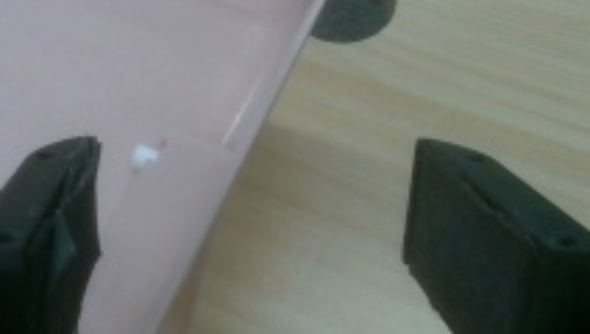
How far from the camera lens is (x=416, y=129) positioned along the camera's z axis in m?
0.256

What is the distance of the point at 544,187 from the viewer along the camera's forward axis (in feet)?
0.818

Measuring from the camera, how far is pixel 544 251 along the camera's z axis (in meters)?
0.074

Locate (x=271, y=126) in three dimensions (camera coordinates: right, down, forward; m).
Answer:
(-0.011, -0.017, 0.254)

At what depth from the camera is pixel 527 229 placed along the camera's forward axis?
0.255 ft

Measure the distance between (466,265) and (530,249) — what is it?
15 mm

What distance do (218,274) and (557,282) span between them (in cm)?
16.7

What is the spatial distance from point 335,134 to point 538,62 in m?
0.092

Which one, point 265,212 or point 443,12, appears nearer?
point 265,212

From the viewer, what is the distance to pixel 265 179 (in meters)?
0.245

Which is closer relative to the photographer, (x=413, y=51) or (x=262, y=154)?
(x=262, y=154)

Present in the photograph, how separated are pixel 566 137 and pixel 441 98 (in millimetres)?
49

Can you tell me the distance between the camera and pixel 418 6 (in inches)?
11.05

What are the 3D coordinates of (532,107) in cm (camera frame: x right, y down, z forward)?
(9.5, -2.5, 26.3)

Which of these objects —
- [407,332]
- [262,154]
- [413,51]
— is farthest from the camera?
[413,51]

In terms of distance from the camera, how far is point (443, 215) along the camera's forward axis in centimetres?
9.5

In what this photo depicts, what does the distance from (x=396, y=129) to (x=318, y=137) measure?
1.25 inches

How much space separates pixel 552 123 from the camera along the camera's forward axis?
26.0cm

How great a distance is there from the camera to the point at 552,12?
0.282m

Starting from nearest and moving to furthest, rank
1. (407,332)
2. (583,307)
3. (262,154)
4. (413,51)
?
(583,307)
(407,332)
(262,154)
(413,51)

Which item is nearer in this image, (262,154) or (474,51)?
(262,154)

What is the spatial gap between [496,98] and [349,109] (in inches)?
2.37

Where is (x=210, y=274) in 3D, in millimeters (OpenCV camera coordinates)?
(-33, 41, 229)
